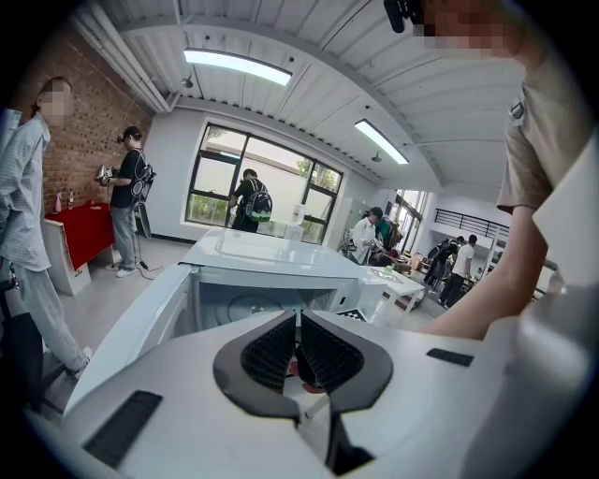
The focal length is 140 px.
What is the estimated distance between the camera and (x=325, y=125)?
7.294ft

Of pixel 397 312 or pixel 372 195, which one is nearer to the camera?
pixel 397 312

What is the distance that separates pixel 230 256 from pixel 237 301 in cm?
24.8

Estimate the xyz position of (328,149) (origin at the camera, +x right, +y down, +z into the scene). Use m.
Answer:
(0.706, -2.184, 2.973)

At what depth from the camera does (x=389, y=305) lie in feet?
3.844

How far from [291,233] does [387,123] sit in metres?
2.620

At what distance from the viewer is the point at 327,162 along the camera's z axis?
3.356 metres

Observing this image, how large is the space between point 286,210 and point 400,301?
3388 millimetres

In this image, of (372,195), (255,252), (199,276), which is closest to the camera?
(199,276)

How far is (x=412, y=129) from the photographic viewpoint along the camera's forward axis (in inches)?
57.01

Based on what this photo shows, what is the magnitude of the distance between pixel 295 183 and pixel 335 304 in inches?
135.03

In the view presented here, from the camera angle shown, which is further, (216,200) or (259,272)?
(216,200)

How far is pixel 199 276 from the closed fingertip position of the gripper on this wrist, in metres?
0.179

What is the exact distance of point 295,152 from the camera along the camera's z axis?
308.9 centimetres

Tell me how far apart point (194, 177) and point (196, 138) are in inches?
30.39

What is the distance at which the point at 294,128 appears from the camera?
255.8 centimetres

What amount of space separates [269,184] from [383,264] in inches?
152.78

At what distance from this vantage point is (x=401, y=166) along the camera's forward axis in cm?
261.5

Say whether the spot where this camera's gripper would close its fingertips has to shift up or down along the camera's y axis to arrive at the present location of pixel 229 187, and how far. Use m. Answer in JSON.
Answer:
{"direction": "up", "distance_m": 1.223}

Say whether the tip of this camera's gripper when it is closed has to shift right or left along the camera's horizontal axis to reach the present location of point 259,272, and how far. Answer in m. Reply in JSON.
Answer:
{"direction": "left", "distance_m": 0.073}

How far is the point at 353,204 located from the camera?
10.841ft

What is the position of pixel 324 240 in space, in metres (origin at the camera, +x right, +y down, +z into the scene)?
(0.735, -0.016, 4.090)

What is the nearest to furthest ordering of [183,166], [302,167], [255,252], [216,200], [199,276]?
[199,276] < [255,252] < [183,166] < [216,200] < [302,167]

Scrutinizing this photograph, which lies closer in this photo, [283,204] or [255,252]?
[255,252]

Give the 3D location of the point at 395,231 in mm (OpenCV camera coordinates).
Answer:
(3083, -319, 4037)

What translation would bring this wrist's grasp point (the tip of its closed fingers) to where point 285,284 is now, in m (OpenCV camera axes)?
(-0.032, 0.026, 0.142)

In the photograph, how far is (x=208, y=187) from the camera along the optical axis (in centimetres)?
261.5
